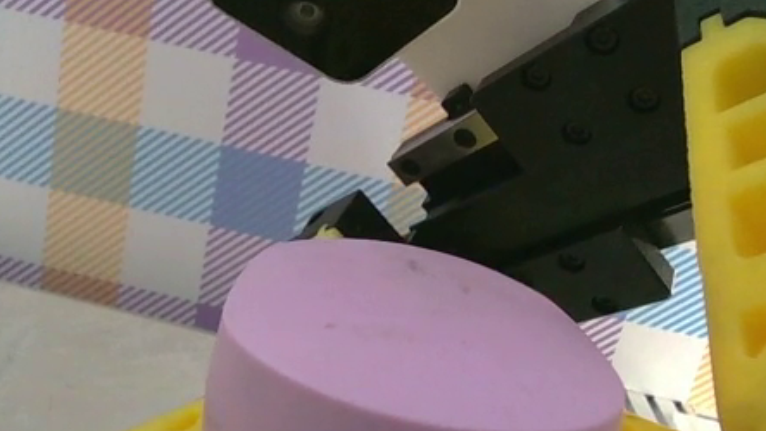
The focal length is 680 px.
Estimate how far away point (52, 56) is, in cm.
67.5
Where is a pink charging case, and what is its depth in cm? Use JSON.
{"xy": [411, 426], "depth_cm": 5.3}
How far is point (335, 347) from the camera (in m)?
0.063
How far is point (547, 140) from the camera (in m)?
0.151
